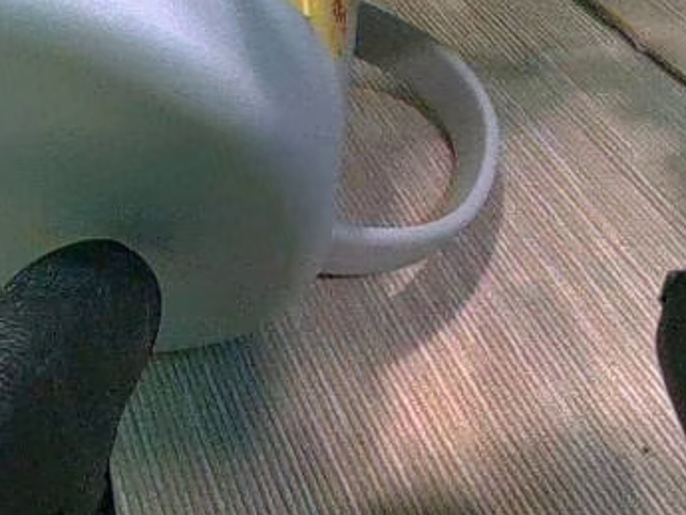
The real-world distance between point (519, 201) and point (679, 160) is approximately thirty-six millimetres.
Measured in 3D, the distance from point (430, 376) to point (424, 319) is eleven millimetres.
From the lens, point (679, 160) is about one hundred sixty-nine millimetres away.
Point (185, 64) has a depth from the camera of eighty-four millimetres.
The camera is separated from point (430, 376) by one hundred forty-three millimetres.
